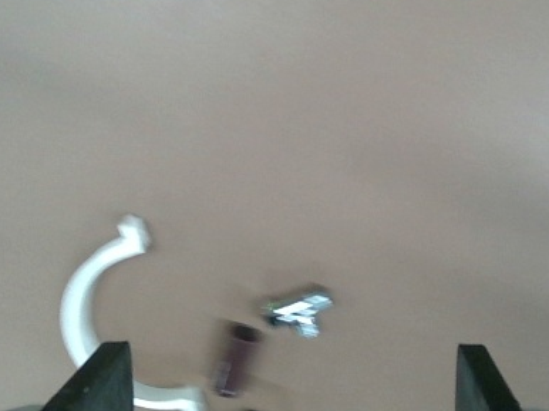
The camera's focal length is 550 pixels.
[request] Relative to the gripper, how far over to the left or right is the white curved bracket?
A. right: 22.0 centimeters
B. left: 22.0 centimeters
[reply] B
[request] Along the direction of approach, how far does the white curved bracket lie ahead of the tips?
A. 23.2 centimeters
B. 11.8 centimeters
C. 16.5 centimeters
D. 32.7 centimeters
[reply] D
